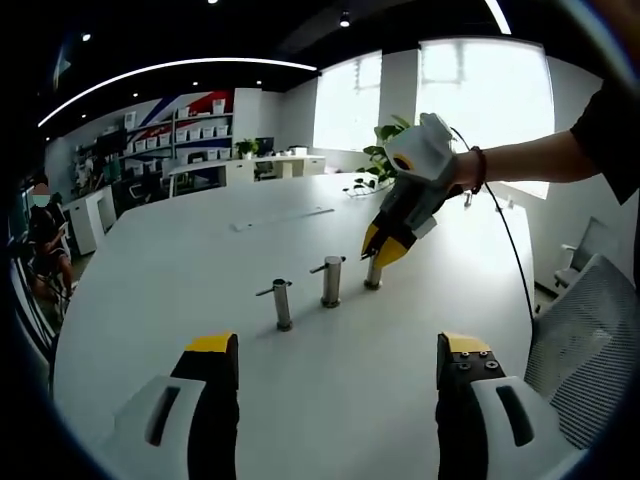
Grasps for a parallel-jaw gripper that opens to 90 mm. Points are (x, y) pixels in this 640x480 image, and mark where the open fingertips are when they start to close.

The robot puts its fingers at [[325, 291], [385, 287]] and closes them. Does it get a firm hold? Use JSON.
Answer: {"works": false, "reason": "finger_hits_object"}

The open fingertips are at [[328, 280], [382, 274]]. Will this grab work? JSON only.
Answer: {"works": false, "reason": "finger_hits_object"}

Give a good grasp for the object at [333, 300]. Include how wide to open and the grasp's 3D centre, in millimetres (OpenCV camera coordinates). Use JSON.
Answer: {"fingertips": [[314, 279], [348, 282]], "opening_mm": 42, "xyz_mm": [-1, 45, 254]}

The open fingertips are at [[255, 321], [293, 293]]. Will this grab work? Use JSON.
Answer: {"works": true}

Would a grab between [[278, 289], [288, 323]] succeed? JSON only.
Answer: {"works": true}

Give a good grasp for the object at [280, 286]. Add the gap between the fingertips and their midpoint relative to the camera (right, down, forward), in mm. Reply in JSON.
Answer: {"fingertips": [[249, 316], [301, 298]], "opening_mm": 61, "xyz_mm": [-58, 67, 209]}

